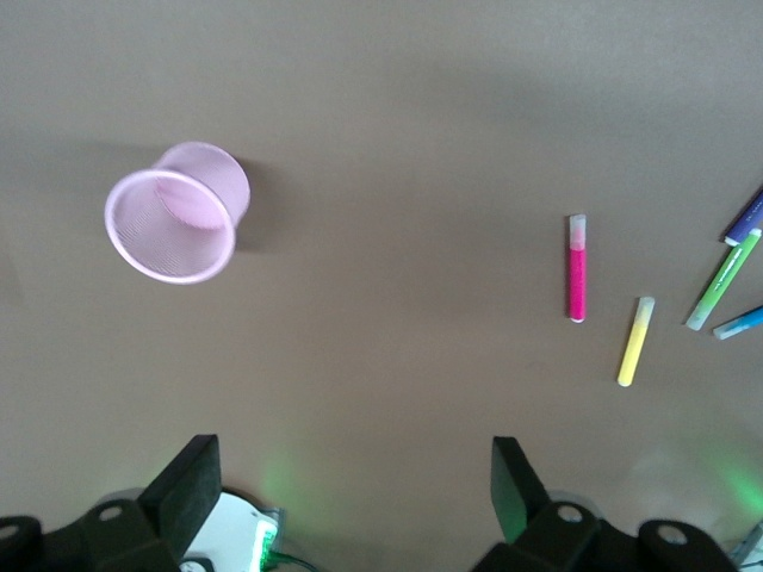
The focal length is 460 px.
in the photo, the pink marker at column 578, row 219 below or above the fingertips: Above.
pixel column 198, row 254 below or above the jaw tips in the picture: Above.
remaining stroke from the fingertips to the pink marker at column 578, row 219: 312 millimeters.
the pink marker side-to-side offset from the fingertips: 206 millimeters to the right.
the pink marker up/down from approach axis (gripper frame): 107 millimeters up.
